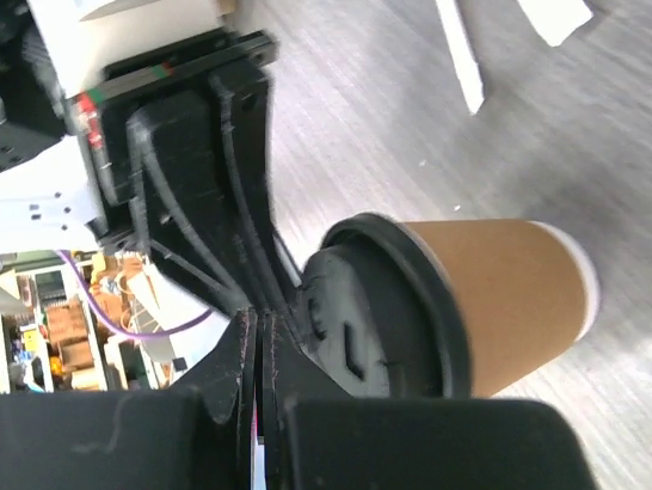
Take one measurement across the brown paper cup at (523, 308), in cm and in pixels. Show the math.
Actual span ~ 6.0 cm
Edge pixels: (488, 220), (546, 363)
Span in the image = sqrt((546 - 488)**2 + (363 - 220)**2) = 154 px
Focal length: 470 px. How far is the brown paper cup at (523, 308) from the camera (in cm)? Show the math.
Distance = focal length * actual span / span in the image = 470 * 6.0 / 154 = 18.3 cm
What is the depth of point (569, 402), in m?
0.210
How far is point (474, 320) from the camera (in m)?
0.152
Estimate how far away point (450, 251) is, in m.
0.164
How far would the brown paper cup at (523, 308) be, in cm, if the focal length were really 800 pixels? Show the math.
Distance = focal length * actual span / span in the image = 800 * 6.0 / 154 = 31.2 cm
